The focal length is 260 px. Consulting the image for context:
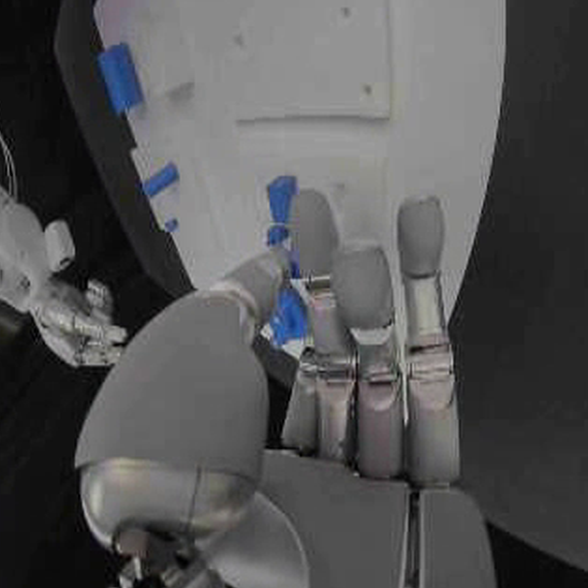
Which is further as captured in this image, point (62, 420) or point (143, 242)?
point (62, 420)

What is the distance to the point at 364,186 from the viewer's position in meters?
0.134

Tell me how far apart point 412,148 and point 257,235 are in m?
0.147

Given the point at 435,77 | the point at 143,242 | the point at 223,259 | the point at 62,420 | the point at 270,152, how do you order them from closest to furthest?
the point at 435,77
the point at 270,152
the point at 223,259
the point at 143,242
the point at 62,420

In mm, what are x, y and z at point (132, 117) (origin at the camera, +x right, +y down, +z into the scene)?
(-198, -181, 251)

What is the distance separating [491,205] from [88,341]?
461mm

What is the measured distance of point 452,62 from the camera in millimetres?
82

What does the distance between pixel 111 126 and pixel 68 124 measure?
84.4 centimetres

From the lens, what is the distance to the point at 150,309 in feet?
3.574

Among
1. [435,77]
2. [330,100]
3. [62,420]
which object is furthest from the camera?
[62,420]

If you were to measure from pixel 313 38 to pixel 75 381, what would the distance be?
1325mm

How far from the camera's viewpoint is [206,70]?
155mm

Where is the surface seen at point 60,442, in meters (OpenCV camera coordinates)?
(-0.930, 0.477, 0.683)

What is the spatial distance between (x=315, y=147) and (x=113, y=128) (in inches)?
14.84

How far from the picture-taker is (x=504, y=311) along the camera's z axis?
0.124m

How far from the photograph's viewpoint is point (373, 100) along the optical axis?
0.105 metres

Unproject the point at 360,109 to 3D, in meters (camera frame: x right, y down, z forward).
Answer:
(0.033, -0.072, 0.112)

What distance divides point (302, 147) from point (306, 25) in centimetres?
5.6

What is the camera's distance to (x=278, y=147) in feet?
0.510

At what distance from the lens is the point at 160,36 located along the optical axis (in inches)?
5.37

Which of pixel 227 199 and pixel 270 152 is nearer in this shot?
pixel 270 152

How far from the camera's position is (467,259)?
0.410ft

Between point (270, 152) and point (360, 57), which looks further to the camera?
point (270, 152)
